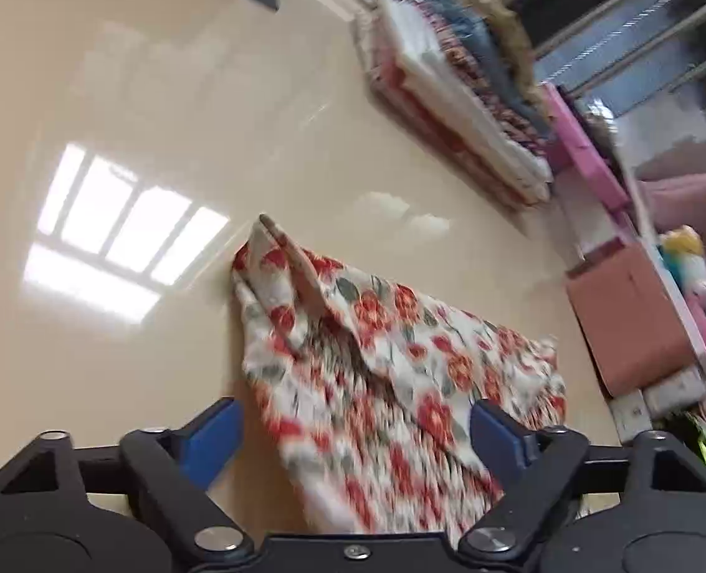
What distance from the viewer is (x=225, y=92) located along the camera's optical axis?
0.841ft

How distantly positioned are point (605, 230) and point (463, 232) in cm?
37.5

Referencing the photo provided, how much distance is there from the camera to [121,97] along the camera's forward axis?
192 mm

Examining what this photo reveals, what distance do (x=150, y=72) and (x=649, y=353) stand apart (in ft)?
1.925

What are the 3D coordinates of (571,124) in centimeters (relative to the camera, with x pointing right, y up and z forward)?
(35.3, 26.4, 66.5)

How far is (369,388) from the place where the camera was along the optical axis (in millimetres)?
213

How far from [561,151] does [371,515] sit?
0.696 meters

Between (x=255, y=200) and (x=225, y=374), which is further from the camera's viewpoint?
(x=255, y=200)

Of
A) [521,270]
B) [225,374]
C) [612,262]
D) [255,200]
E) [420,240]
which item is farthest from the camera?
[612,262]

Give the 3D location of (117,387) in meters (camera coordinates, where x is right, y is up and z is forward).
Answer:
(-0.076, -0.033, 0.134)

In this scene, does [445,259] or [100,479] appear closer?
[100,479]

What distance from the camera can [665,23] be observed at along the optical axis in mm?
652

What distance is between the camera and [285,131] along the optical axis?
0.283 m

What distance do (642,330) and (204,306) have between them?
1.774ft

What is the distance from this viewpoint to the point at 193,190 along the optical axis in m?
0.202

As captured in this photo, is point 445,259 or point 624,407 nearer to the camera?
point 445,259

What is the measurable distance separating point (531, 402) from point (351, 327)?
188mm

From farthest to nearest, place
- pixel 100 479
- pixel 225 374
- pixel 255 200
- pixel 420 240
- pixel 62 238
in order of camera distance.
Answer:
pixel 420 240
pixel 255 200
pixel 225 374
pixel 62 238
pixel 100 479

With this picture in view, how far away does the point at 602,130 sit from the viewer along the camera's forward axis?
2.420 feet

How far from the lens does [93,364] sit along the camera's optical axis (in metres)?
0.131

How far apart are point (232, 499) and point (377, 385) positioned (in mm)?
95

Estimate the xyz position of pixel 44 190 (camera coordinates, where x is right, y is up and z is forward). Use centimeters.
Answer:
(-11.5, 3.6, 14.4)

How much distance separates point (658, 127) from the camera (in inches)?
27.39
